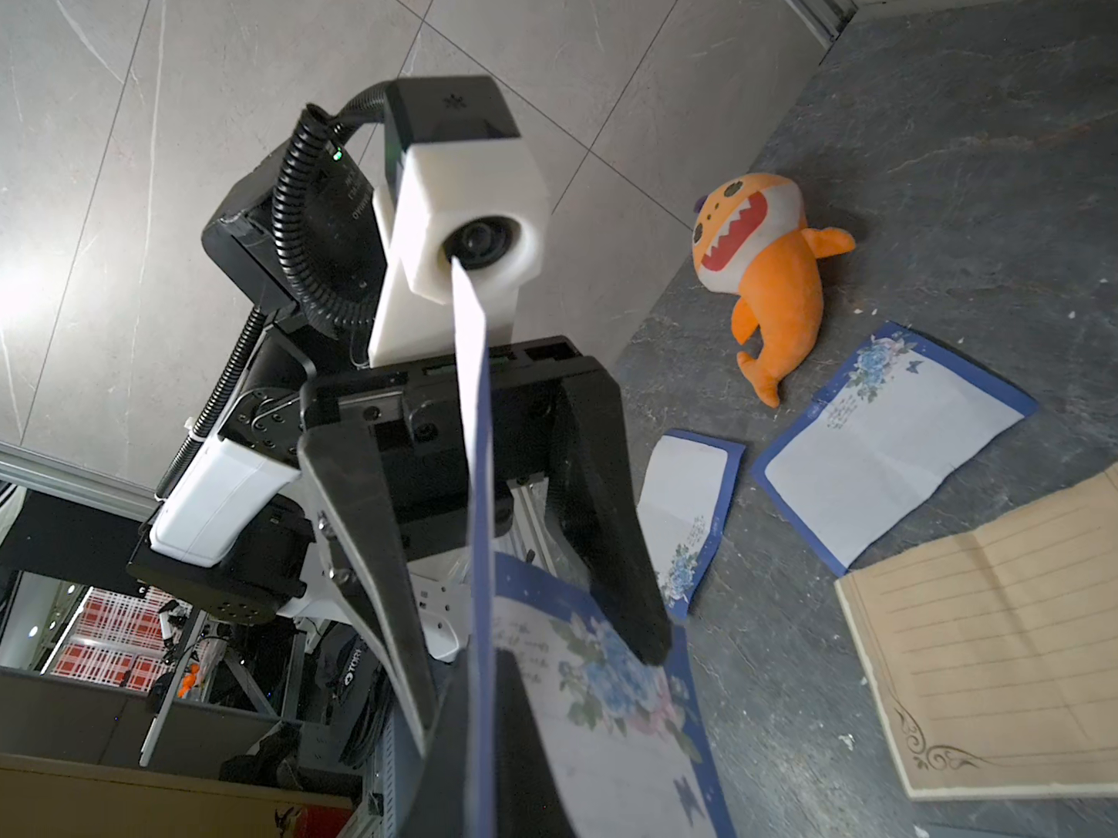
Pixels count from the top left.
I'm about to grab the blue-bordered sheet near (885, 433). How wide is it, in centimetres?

11.6 centimetres

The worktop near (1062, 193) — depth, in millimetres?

370 millimetres

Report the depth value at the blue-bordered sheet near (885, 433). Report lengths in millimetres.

409 millimetres

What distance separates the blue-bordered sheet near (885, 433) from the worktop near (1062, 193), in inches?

7.7 inches

